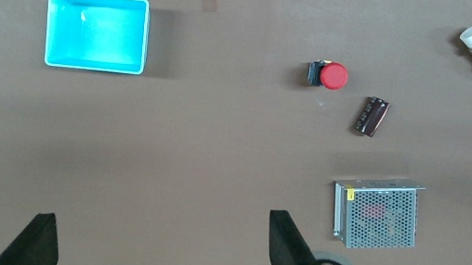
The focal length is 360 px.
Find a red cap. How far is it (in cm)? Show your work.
Position in the image: (334, 73)
Edges: (320, 75), (347, 75)
Size in pixels = 347 - 320 = 27 px
Physical size ≈ 3.9 cm
Depth = focal length * physical size / size in pixels = 360 * 3.9 / 27 = 52.0 cm
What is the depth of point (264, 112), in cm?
58.9
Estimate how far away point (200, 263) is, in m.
0.613
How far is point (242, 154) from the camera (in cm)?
59.6
